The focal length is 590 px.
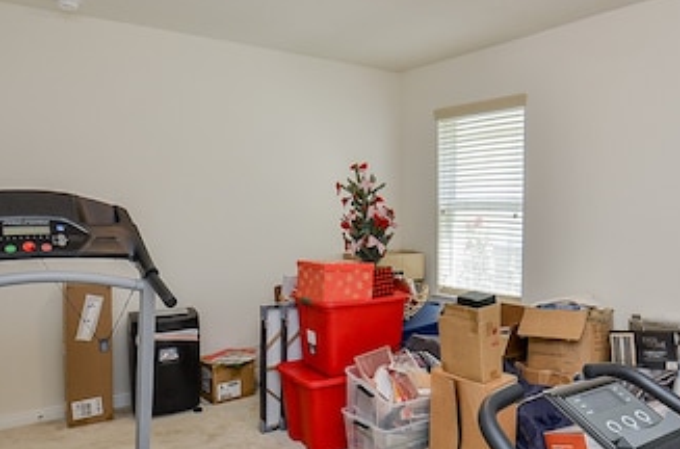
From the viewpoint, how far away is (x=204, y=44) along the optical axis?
4.43 meters

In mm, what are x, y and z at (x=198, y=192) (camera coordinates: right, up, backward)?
(-965, 215, -4431)

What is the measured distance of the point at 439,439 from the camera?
2819mm

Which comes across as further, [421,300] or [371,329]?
[421,300]

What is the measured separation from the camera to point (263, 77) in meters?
4.67

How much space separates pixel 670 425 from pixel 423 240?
4.10m

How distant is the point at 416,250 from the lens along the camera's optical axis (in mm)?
5180

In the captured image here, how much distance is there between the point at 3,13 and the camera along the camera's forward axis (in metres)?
3.85

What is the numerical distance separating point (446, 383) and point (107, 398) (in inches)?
89.5

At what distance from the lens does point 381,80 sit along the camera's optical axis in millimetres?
5258

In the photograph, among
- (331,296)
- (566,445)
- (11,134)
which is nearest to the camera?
(566,445)

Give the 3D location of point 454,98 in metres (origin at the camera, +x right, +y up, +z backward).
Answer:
(0.94, 1.00, -4.74)

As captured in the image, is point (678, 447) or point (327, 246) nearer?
point (678, 447)

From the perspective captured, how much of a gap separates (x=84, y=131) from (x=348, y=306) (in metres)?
2.08

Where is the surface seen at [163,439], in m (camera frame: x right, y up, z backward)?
(-1.00, -1.25, -3.55)

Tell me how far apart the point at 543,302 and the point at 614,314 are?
0.49m

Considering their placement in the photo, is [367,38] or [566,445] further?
[367,38]

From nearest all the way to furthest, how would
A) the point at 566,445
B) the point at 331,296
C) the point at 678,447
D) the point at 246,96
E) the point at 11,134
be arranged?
the point at 678,447 → the point at 566,445 → the point at 331,296 → the point at 11,134 → the point at 246,96

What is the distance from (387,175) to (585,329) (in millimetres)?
2543

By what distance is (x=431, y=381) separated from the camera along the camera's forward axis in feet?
9.47

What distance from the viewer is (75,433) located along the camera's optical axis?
373 cm

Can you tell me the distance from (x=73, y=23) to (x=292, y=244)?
6.63 feet

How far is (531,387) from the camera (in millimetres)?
3095
